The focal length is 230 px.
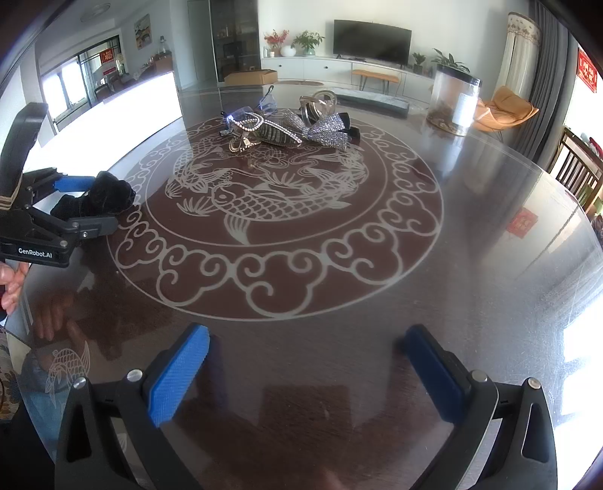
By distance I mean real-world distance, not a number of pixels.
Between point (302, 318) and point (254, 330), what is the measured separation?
0.026m

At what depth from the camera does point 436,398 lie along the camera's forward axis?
0.068 meters

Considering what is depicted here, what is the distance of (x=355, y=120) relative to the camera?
0.947 ft

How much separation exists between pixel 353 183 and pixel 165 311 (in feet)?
0.572

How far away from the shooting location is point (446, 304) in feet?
0.404

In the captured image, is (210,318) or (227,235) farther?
(227,235)

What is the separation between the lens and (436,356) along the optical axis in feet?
0.251

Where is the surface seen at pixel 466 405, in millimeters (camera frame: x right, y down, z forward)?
(52, 48, 50)

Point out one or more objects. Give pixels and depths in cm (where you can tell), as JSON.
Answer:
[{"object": "sparkly silver bow", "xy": [323, 127], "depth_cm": 21.4}, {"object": "clear cylindrical container", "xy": [454, 100]}]

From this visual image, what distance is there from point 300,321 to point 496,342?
0.129 metres

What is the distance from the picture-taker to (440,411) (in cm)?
6.2

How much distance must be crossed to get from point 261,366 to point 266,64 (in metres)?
3.378

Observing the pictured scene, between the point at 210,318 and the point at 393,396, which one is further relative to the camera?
the point at 210,318

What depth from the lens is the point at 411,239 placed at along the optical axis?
0.154 metres

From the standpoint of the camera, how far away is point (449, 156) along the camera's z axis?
0.793 ft

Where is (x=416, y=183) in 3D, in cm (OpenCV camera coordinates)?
(10.6, -7.1, 19.6)

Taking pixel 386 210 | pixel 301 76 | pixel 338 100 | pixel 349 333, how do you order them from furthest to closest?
pixel 301 76 → pixel 338 100 → pixel 386 210 → pixel 349 333

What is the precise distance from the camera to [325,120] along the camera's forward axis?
21.1 cm
